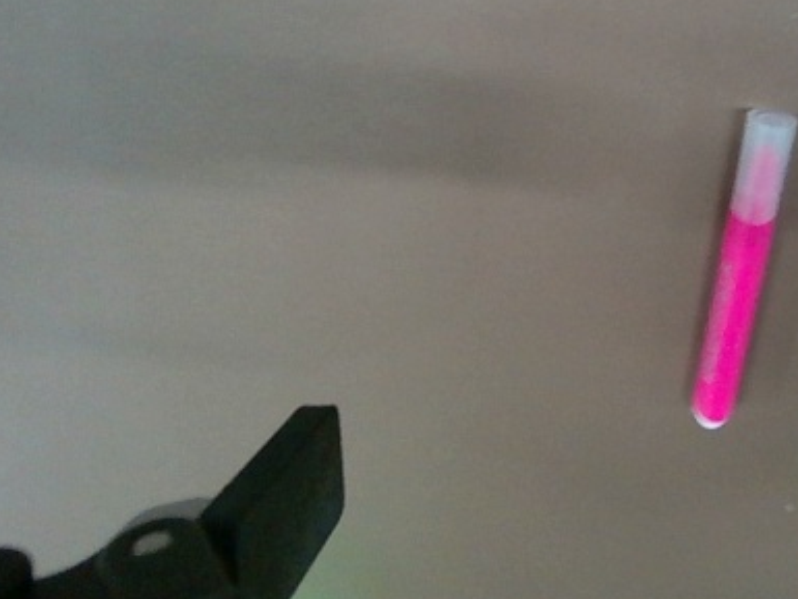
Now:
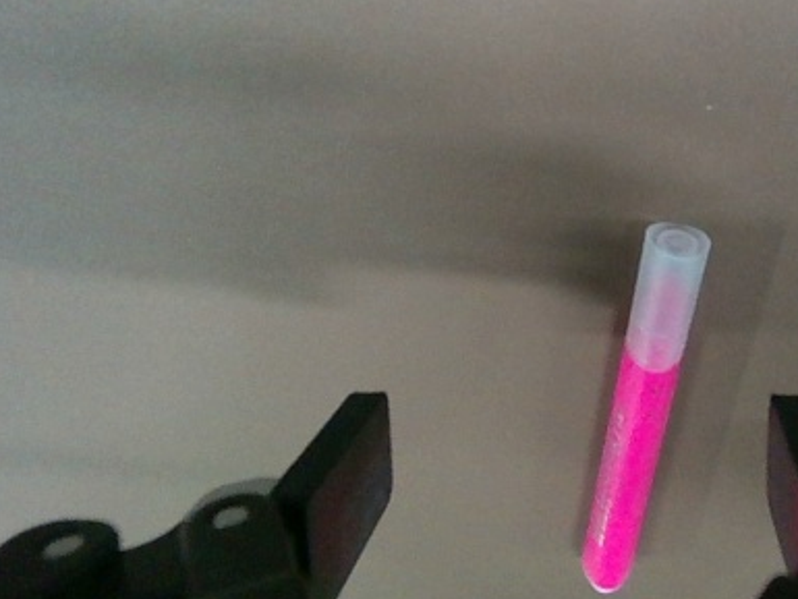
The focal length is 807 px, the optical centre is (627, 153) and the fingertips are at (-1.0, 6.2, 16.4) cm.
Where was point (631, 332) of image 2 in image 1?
[735, 195]
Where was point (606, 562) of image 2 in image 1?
[714, 399]
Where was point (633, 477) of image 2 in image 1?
[738, 318]
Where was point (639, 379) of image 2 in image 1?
[742, 231]
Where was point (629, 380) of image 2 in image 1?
[734, 233]
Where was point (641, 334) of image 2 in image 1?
[744, 195]
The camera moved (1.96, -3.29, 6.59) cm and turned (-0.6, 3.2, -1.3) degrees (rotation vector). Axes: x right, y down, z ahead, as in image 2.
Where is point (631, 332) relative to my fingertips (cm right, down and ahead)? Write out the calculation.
Match in image 1: (735, 195)
Lens distortion: small
Without the rotation = (735, 195) rotated by (0.6, -3.2, 1.3) degrees = (688, 188)
Shift in y = 188 − 332 = -144 px
Pixels from centre = 188 − 153 = 35 px
Depth = (focal length × move down − pixels from centre × move ahead) / shift = (807 × (-3.29) − 35 × 6.59) / (-144) = (-2655.03 − 230.65) / (-144) = -2885.68 / (-144) = 20.0 cm
Right of the camera = (x − centre x) × depth / focal length = (631 − 627) × 20.0 / 807 = 0.1 cm
Down from the camera = (y − centre y) × depth / focal length = (332 − 153) × 20.0 / 807 = 4.4 cm
From the fingertips = (right, down, depth) − fingertips = (0.1, 4.4, 20.0) − (-1.0, 6.2, 16.4) = (1.1, -1.8, 3.6) cm
Between the fingers? no
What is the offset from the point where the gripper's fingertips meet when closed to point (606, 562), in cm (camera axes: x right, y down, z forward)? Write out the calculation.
Match in image 1: (714, 399)
Lens distortion: small
Without the rotation = (714, 399) rotated by (0.6, -3.2, 1.3) degrees = (663, 390)
Shift in y = 390 − 562 = -172 px
Pixels from centre = 390 − 153 = 237 px
Depth = (focal length × move down − pixels from centre × move ahead) / shift = (807 × (-3.29) − 237 × 6.59) / (-172) = (-2655.03 − 1561.83) / (-172) = -4216.86 / (-172) = 24.5 cm
Right of the camera = (x − centre x) × depth / focal length = (606 − 627) × 24.5 / 807 = -0.6 cm
Down from the camera = (y − centre y) × depth / focal length = (562 − 153) × 24.5 / 807 = 12.4 cm
From the fingertips = (right, down, depth) − fingertips = (-0.6, 12.4, 24.5) − (-1.0, 6.2, 16.4) = (0.4, 6.2, 8.1) cm
Between the fingers? no
